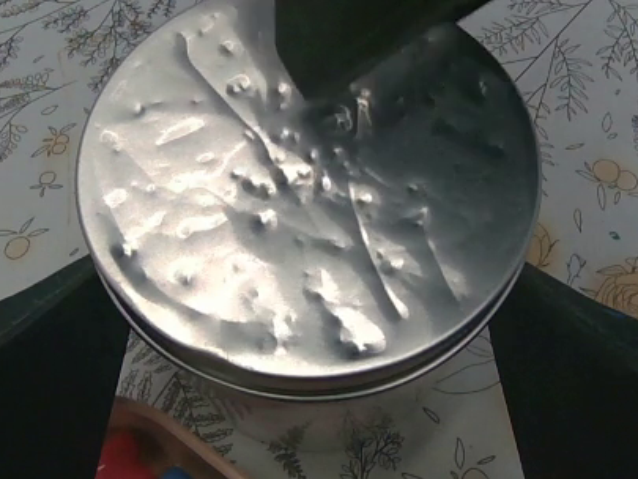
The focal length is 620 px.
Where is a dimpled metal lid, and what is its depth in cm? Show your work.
Pixel: (298, 246)
Endpoints: (83, 145), (524, 248)
Apparent span = √((524 − 83)² + (248 − 145)²) = 453 px
True span ≈ 7.8 cm
Depth = focal length × true span ÷ apparent span = 620 × 7.8 ÷ 453 = 10.7 cm
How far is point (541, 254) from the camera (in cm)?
20.8
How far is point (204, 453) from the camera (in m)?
0.147
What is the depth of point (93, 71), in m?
0.246
